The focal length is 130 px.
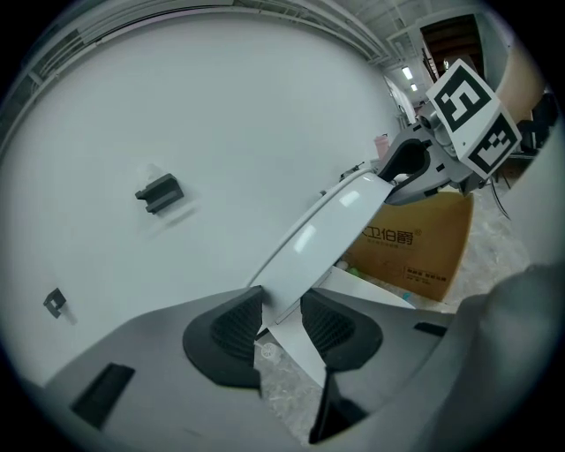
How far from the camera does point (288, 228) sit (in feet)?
2.678

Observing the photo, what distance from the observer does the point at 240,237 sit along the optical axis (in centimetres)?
68.3

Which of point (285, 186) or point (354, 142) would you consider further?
point (354, 142)

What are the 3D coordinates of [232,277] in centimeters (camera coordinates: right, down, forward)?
(-27.2, 29.8, 68.3)

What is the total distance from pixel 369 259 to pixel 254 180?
91.4 centimetres

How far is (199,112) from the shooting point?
1.620 feet

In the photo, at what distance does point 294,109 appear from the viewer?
0.737 metres

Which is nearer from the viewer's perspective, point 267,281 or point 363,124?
point 267,281

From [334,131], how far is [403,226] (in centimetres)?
89.5

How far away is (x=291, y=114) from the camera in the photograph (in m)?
0.730

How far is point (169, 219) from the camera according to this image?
1.670 ft

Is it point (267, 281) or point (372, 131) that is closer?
point (267, 281)

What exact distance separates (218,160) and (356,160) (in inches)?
46.17

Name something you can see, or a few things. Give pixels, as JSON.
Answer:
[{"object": "toilet lid", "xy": [327, 229]}]

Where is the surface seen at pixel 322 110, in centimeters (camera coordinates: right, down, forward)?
(32.6, -90.5, 85.1)

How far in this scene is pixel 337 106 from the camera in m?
0.933

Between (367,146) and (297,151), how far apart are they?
1023 mm

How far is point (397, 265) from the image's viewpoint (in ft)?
2.093
